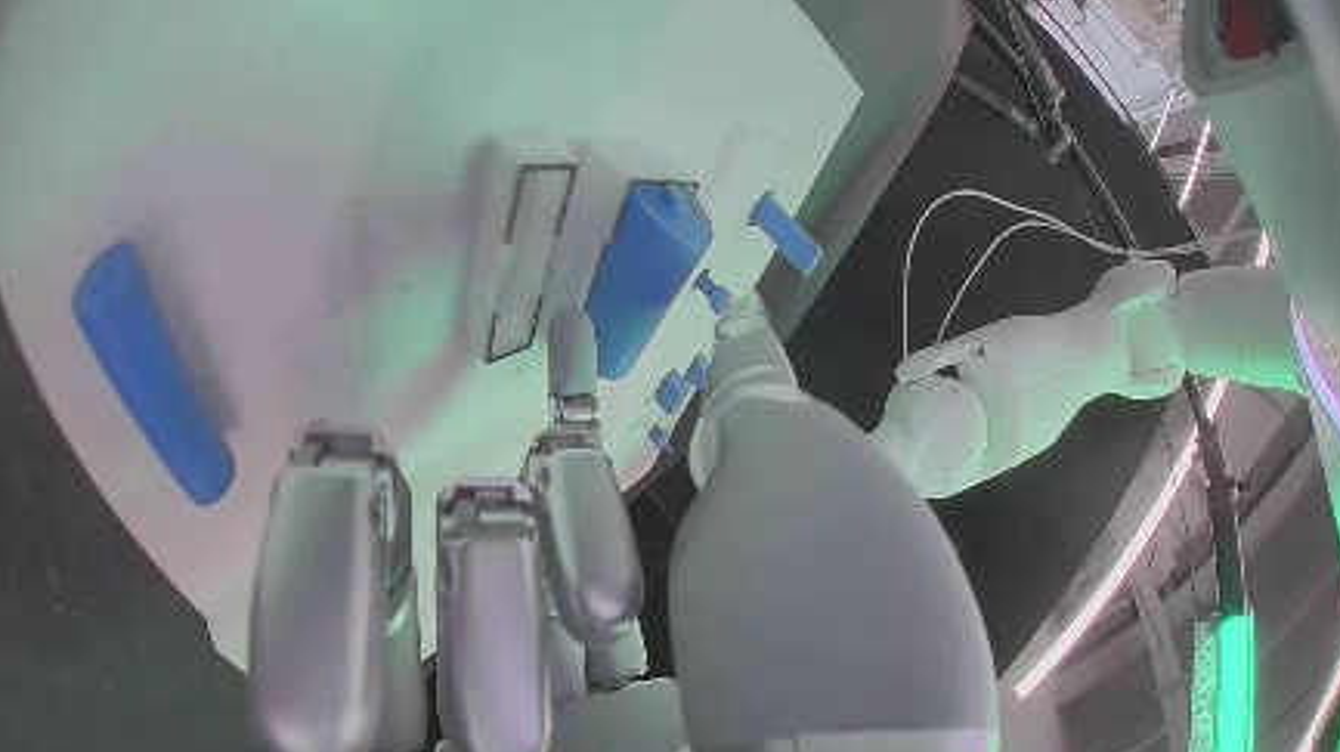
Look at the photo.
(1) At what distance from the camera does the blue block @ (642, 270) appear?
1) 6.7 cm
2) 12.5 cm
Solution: 2) 12.5 cm
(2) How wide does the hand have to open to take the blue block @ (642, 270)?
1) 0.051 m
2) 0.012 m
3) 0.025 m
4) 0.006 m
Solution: 3) 0.025 m
